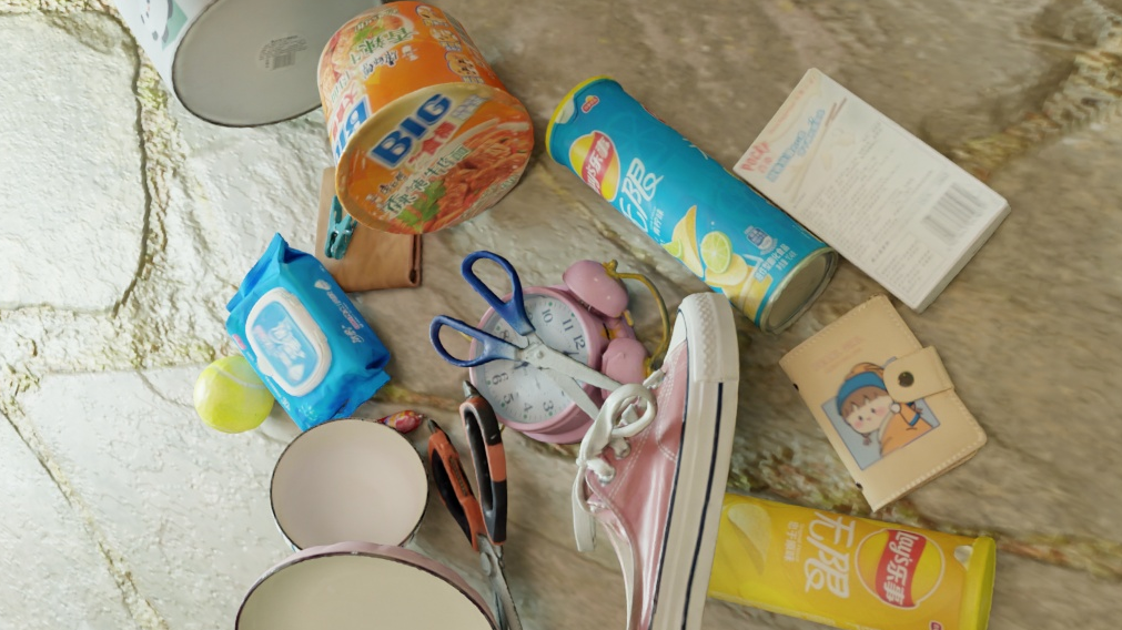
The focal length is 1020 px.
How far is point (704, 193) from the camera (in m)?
0.65
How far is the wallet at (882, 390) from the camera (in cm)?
63.7
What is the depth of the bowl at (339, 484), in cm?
77.9
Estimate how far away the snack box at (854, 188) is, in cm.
65.3
